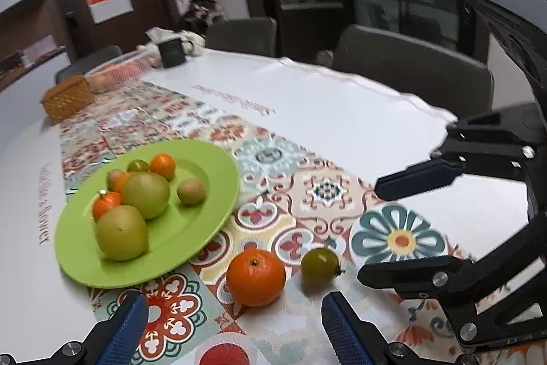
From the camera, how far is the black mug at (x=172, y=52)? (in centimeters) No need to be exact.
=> 74 centimeters
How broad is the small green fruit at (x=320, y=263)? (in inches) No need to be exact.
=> 1 inch
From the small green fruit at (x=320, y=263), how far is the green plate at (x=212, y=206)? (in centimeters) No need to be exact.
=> 12 centimeters
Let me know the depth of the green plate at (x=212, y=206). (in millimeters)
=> 253 millimeters
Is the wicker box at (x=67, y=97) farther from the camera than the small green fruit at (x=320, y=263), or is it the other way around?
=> the wicker box
